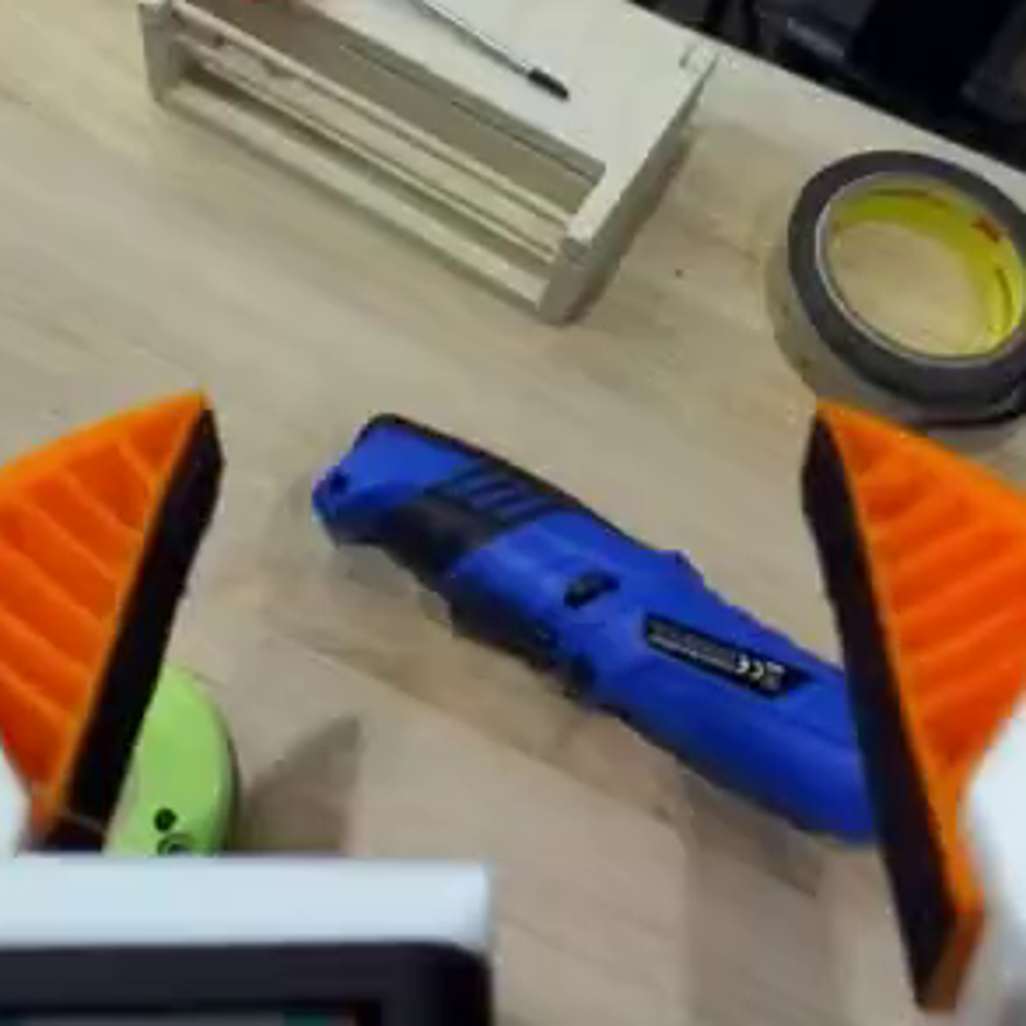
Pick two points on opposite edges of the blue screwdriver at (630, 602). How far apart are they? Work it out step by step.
Actual size ≈ 5.1 cm
Opposite edges: (575, 694), (662, 550)
Size in pixels = sqrt((662 - 575)^2 + (694 - 550)^2) = 168 px
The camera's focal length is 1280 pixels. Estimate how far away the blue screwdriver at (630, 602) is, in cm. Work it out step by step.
Distance from the camera = focal length * actual size / size in pixels = 1280 * 5.1 / 168 = 38.9 cm
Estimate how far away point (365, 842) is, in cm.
37.7
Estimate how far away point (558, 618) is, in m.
0.38
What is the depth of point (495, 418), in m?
0.45
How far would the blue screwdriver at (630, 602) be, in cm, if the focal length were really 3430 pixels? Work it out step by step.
Distance from the camera = focal length * actual size / size in pixels = 3430 * 5.1 / 168 = 104.1 cm
